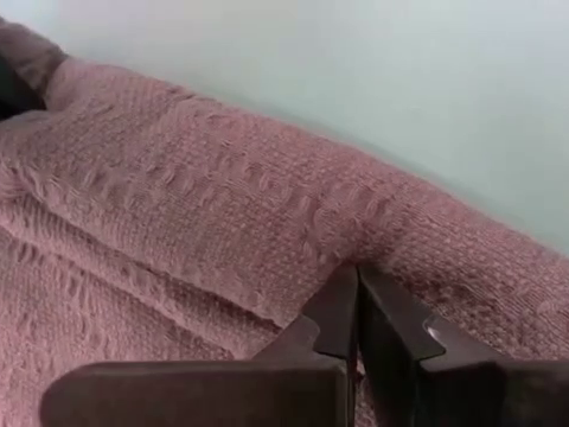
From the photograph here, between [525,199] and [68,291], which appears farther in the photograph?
[68,291]

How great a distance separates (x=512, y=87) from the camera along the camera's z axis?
4.02 inches

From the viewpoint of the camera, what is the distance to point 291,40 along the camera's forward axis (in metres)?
0.126

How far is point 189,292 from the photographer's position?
0.128 metres

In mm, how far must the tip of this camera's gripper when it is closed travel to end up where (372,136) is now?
45

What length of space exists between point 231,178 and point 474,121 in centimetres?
7.6

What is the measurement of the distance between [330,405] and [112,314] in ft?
0.408

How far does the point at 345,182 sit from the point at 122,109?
86mm

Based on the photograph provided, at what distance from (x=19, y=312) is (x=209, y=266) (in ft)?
0.287

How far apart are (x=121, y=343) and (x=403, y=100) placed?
0.125 metres

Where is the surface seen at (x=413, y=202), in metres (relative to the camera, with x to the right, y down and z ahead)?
(0.037, -0.003, 0.108)

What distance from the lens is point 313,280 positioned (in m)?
0.113

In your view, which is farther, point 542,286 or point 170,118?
point 170,118

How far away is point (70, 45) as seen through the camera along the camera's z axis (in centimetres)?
16.6

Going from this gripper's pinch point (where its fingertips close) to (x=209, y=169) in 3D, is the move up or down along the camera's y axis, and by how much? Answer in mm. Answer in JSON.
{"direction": "up", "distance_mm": 35}

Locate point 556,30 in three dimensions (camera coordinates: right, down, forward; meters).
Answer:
(0.074, -0.050, 0.098)

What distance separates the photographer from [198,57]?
14.0cm

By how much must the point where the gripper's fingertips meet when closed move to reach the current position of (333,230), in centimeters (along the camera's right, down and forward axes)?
(-0.6, -1.5, 0.5)

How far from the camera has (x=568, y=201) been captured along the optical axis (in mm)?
97

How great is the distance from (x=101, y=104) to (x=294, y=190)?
0.081 meters

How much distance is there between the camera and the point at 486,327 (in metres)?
0.097

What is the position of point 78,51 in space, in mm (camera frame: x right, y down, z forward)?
(-83, -66, 164)

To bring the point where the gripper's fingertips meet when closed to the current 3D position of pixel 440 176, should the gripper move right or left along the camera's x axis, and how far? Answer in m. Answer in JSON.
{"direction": "right", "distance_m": 0.026}

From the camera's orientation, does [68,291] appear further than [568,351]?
Yes

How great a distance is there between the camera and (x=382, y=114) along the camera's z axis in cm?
11.6
